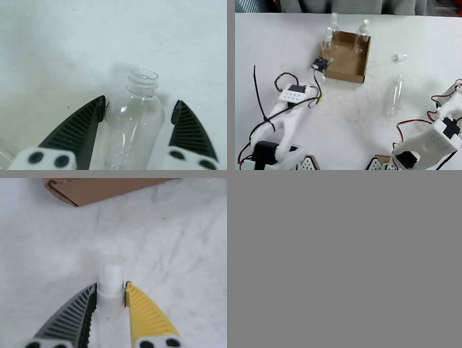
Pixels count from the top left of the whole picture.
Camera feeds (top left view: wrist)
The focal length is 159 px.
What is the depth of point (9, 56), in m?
0.123
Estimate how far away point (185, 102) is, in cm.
13.1
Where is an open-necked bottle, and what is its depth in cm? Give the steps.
Position in the image: (135, 123)
Edges: (105, 118), (163, 121)
Size in pixels = sqrt((163 - 105)^2 + (121 - 118)^2) = 58 px
Actual size ≈ 4.9 cm
Depth = focal length * actual size / size in pixels = 159 * 4.9 / 58 = 13.4 cm
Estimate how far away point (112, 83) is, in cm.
12.7
